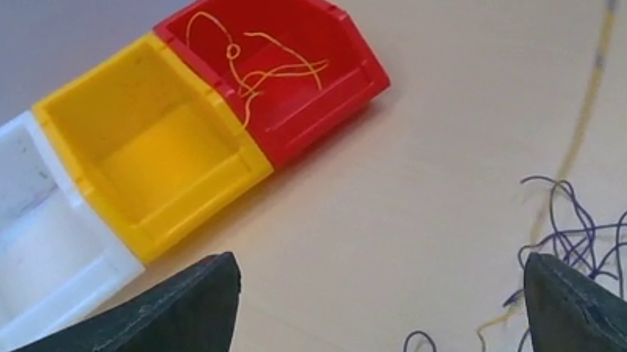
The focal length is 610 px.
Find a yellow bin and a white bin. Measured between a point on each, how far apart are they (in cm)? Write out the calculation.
Yellow bin: pixel (150, 143), depth ≈ 56.8 cm
White bin: pixel (14, 258), depth ≈ 52.0 cm
Difference in the image plane ≈ 14.3 cm
Depth difference = 56.8 - 52.0 = 4.8 cm
Total distance = √(difference in the image plane² + depth difference²) = √(14.3² + 4.8²) = 15.1 cm
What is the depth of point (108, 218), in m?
0.439
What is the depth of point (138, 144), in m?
0.570
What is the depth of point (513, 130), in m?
0.488
